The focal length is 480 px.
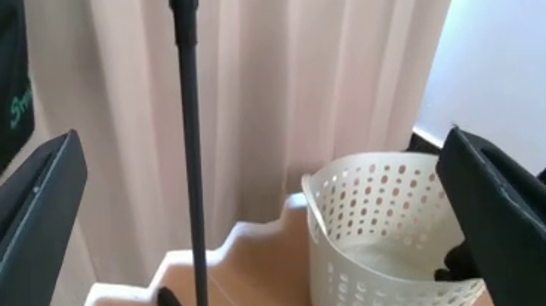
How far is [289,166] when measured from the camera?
1370 millimetres

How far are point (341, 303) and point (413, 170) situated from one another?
0.379 meters

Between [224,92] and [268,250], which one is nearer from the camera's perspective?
[224,92]

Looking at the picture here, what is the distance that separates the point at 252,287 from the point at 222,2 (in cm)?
71.0

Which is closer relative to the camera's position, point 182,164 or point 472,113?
point 182,164

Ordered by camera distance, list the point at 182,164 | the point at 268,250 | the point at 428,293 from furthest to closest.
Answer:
the point at 268,250 → the point at 182,164 → the point at 428,293

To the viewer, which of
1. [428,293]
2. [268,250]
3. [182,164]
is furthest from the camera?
[268,250]

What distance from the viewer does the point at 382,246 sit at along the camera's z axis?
4.258 ft

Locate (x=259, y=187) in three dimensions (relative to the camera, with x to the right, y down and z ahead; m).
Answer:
(-0.041, 0.092, 1.294)

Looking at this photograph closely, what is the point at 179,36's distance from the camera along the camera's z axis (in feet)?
1.842

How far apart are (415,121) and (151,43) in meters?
0.980

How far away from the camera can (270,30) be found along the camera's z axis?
1024mm

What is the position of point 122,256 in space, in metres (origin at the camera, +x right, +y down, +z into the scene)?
(-0.363, 0.248, 1.120)

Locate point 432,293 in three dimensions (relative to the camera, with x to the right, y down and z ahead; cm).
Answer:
(28.0, 25.1, 88.1)

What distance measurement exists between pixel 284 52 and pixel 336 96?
0.290 m

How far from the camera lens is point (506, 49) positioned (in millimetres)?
1321

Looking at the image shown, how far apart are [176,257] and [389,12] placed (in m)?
0.835

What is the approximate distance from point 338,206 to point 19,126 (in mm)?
766

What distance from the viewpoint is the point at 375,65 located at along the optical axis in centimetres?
132.9

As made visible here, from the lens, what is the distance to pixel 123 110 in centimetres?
91.5

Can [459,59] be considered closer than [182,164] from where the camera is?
No

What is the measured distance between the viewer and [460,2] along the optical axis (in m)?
1.376

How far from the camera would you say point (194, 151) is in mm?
685
